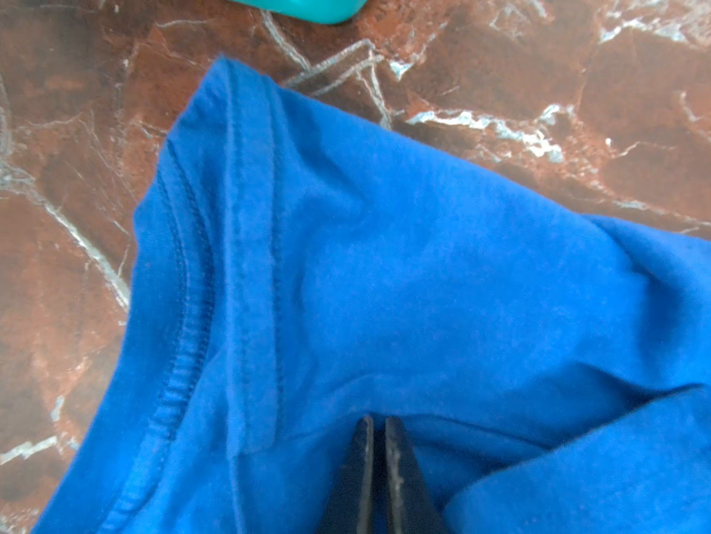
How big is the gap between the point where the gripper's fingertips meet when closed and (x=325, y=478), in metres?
0.019

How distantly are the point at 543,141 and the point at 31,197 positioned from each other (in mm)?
195

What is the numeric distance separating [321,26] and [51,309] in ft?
0.468

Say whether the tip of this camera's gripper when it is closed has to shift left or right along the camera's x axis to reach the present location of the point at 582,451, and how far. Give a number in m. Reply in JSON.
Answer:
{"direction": "right", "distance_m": 0.063}

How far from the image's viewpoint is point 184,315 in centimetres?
10.9

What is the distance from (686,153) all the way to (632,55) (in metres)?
0.037

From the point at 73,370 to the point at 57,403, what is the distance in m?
0.012

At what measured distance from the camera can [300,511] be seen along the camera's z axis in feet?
0.306

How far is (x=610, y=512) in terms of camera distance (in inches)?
3.25

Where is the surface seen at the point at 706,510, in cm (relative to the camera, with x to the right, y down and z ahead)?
(10.3, 6.6, 8.0)

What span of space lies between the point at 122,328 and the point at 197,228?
0.147 ft

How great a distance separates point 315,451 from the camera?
0.097 meters

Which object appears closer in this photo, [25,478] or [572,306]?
[572,306]

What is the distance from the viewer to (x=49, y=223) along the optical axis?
0.409 ft

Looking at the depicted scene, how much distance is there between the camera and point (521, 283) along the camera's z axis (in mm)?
93

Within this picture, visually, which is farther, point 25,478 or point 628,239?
point 25,478

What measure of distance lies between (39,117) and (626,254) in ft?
0.734

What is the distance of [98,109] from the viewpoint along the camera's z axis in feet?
0.415

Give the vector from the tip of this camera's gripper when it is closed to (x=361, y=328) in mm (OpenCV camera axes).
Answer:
(-4, -32, 4)

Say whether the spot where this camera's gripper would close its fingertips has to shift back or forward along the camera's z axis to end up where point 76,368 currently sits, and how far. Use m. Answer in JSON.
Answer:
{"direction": "forward", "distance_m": 0.023}

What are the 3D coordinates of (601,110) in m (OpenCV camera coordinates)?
(0.086, -0.051, 0.098)

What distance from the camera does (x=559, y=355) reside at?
9.1cm

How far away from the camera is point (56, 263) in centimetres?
12.3

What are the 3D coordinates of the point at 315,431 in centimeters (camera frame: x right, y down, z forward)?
(-1.3, 5.0, 9.9)
